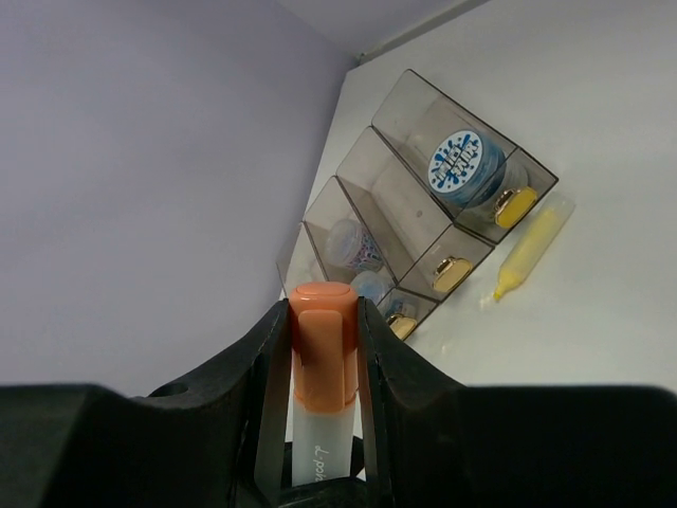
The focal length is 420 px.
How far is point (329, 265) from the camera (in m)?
0.507
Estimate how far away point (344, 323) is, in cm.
13.8
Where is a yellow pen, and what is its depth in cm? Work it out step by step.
Pixel: (557, 206)
Endpoints: (495, 299), (565, 197)
Span in the image = sqrt((565 - 495)^2 + (299 - 197)^2) = 124 px
True span ≈ 10.2 cm
Distance = focal length * true span / span in the image = 420 * 10.2 / 124 = 34.5 cm
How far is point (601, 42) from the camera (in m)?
0.365
